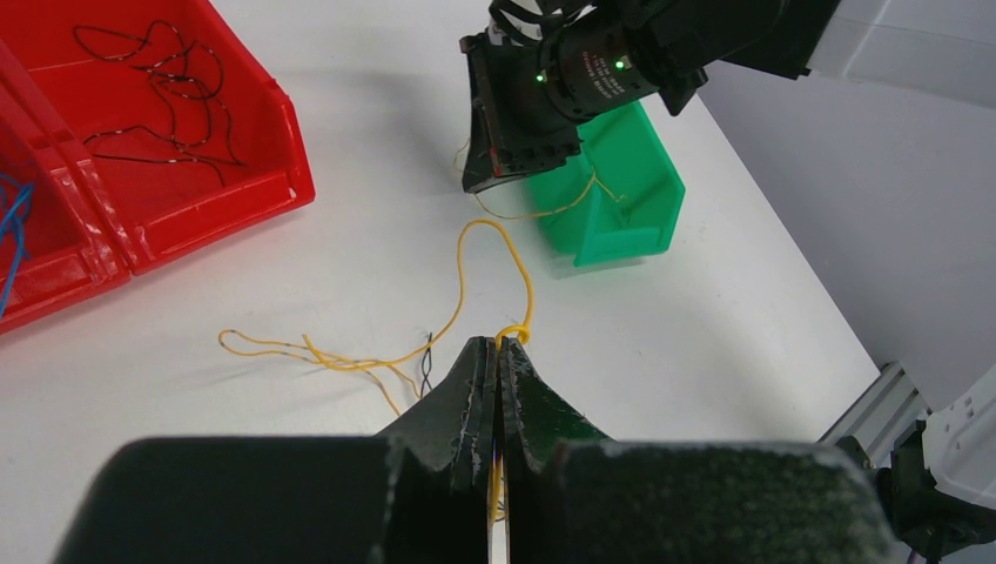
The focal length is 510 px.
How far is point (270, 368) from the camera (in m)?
0.318
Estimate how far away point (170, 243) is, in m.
0.289
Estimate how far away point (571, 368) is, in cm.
42.7
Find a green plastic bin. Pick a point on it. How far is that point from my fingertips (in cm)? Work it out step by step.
Where the fingertips would meet: at (499, 349), depth ≈ 14.9 cm
Green plastic bin: at (638, 232), depth ≈ 48.4 cm
Forward = object depth - fingertip depth = 48.4 - 14.9 = 33.5 cm
Right of the fingertips ≈ 12.8 cm
Down from the fingertips ≈ -7.0 cm
Straight-line distance = √(forward² + right² + down²) = √(33.5² + 12.8² + (-7.0)²) = 36.5 cm
